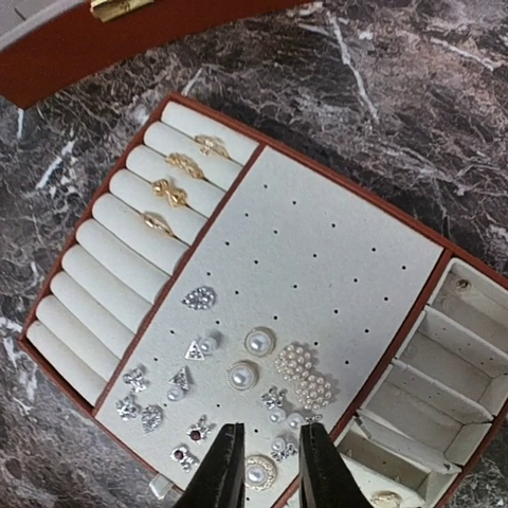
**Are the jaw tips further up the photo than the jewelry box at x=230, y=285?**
No.

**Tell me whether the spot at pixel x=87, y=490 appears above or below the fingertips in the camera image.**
Below.

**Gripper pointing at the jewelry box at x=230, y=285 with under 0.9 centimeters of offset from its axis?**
No.

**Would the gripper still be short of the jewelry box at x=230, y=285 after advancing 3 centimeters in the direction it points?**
Yes.

